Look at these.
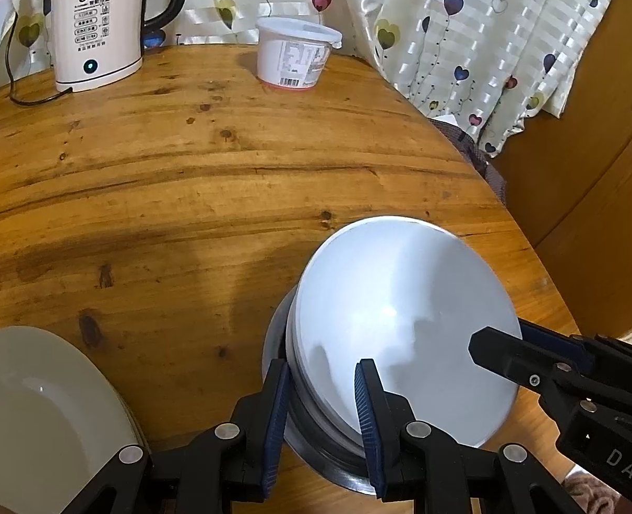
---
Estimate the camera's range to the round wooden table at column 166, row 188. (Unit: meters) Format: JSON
{"estimate_m": 0.24}
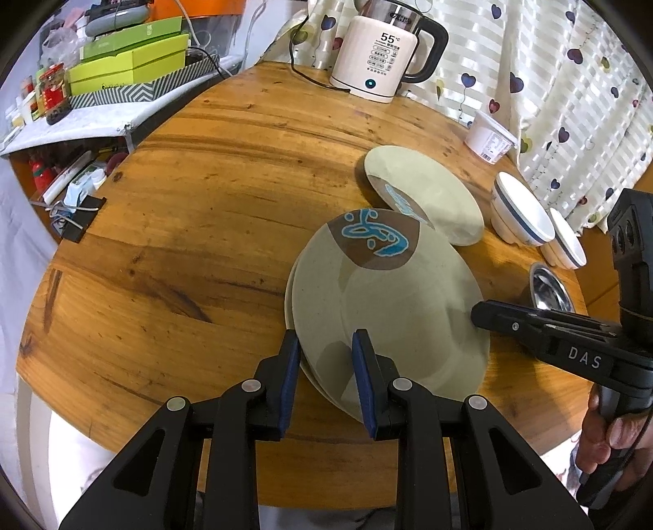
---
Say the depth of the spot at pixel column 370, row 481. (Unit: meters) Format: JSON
{"estimate_m": 0.11}
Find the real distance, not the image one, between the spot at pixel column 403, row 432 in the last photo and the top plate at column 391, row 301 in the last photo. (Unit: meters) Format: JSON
{"estimate_m": 0.10}
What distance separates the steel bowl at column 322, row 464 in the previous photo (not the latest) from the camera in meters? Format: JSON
{"estimate_m": 0.12}
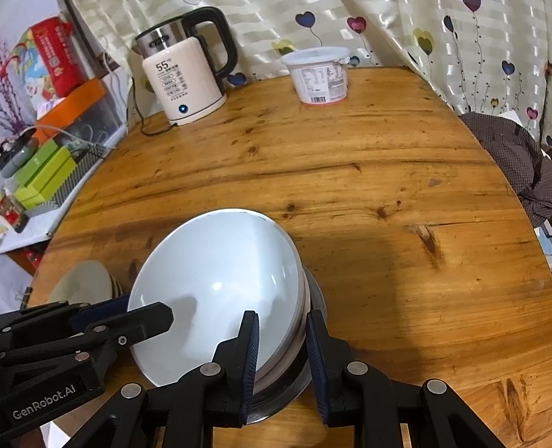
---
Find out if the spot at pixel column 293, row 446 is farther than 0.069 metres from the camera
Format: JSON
{"estimate": true}
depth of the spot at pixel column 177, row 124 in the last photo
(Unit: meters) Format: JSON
{"estimate_m": 0.53}
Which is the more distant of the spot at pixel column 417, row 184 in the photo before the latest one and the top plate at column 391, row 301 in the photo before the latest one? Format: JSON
{"estimate": "spot at pixel column 417, row 184 in the photo before the latest one"}
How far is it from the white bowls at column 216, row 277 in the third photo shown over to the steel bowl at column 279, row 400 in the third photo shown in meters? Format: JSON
{"estimate_m": 0.09}
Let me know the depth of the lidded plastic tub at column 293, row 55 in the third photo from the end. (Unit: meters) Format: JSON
{"estimate_m": 0.35}
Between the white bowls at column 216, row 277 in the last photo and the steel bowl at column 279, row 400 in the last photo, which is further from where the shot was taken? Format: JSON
{"estimate": "white bowls"}
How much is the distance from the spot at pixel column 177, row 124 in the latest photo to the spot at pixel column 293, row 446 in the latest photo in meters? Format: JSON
{"estimate_m": 0.59}
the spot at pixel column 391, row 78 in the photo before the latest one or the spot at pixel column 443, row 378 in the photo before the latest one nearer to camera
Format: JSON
{"estimate": "spot at pixel column 443, row 378 in the photo before the latest one"}
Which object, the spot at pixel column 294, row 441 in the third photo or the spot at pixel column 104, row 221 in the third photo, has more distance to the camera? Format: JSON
{"estimate": "spot at pixel column 104, row 221 in the third photo"}
